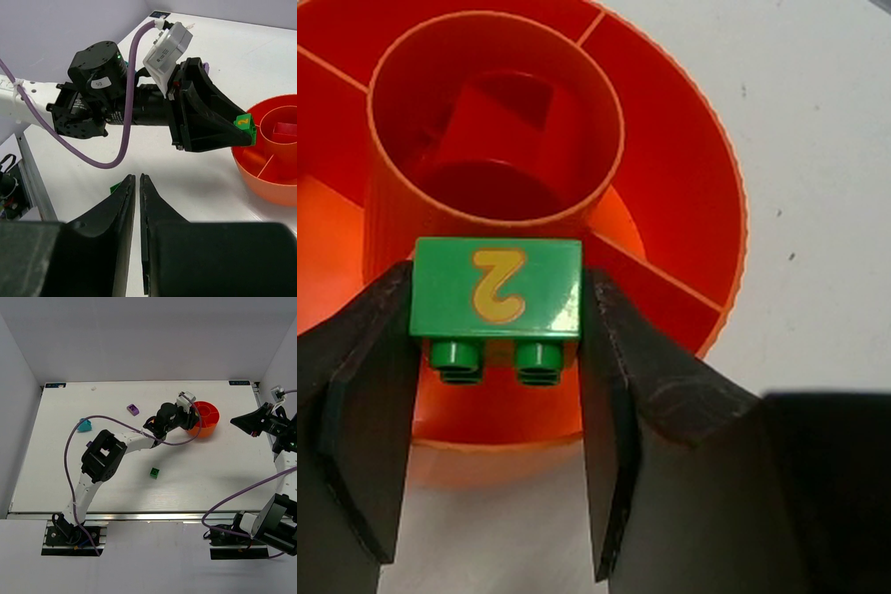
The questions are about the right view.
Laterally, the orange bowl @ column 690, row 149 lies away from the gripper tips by 6 cm right.
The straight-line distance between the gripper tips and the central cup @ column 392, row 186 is 3 cm.
